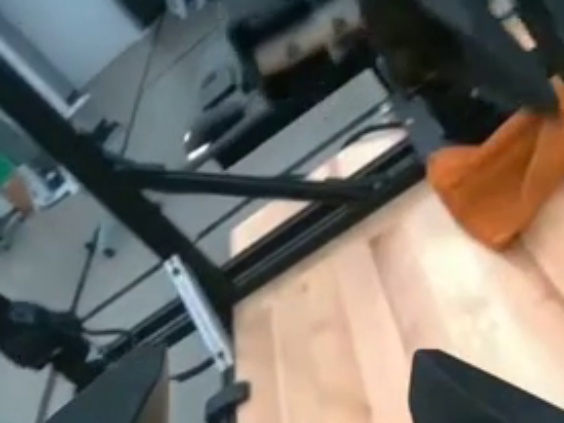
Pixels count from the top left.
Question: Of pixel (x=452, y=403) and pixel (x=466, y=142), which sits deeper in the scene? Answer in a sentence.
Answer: Pixel (x=466, y=142) is farther.

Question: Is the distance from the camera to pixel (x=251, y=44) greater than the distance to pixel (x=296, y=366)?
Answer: no

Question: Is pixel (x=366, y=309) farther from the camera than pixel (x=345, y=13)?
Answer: yes

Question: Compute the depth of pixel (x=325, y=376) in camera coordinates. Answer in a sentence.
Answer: Pixel (x=325, y=376) sits about 25.9 inches away.

